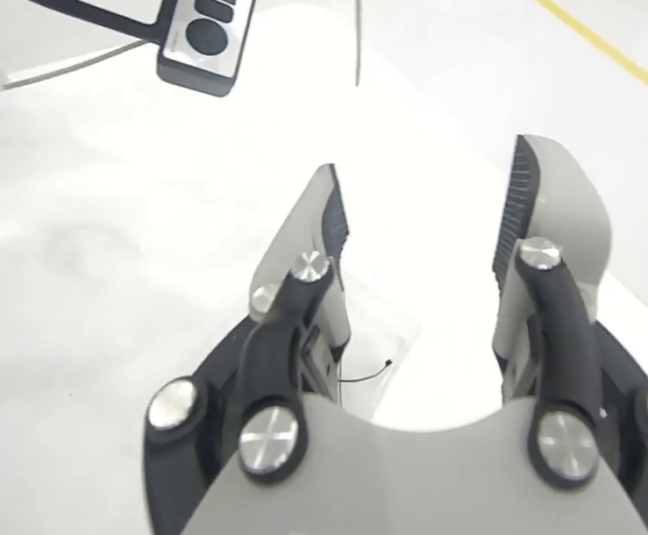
What depth does the camera see the desk at (x=1, y=259) at?
A. 233 millimeters B. 366 millimeters
B.

whats closer to the camera the spot at pixel (x=301, y=270) or the spot at pixel (x=97, y=467)
A. the spot at pixel (x=301, y=270) B. the spot at pixel (x=97, y=467)
A.

What's the spatial distance between the desk at (x=1, y=259) and the spot at pixel (x=589, y=163)?
A. 770 millimeters B. 3195 millimeters C. 378 millimeters D. 1568 millimeters
D.

Range to the spot at pixel (x=475, y=226)?
A. 715 millimeters B. 398 millimeters
B.

Can you tell how far the spot at pixel (x=324, y=14) is from the camera?
A. 1813 millimeters B. 962 millimeters C. 510 millimeters D. 271 millimeters
C.

Could you check which is nearer to the camera, the spot at pixel (x=589, y=163) or the spot at pixel (x=545, y=324)?
A. the spot at pixel (x=589, y=163) B. the spot at pixel (x=545, y=324)
B.

From the camera, how far is the spot at pixel (x=570, y=32)?
A. 12556 millimeters B. 6237 millimeters C. 3098 millimeters D. 1539 millimeters
D.

